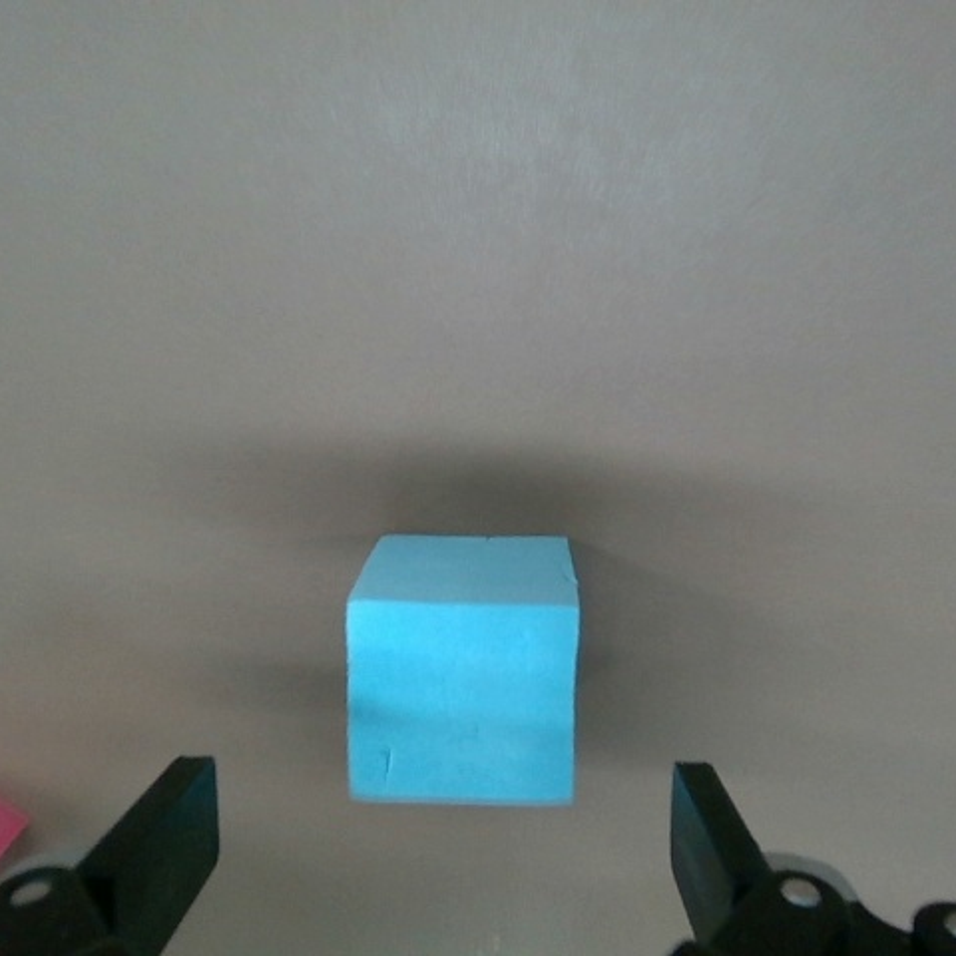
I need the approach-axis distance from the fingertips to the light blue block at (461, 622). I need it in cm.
around 4.0cm
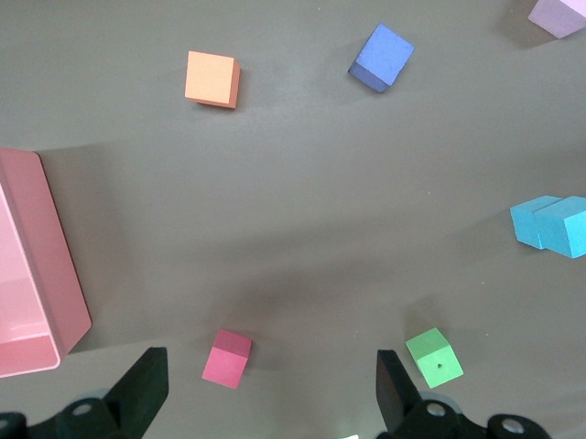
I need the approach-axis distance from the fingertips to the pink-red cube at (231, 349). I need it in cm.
around 38.5cm
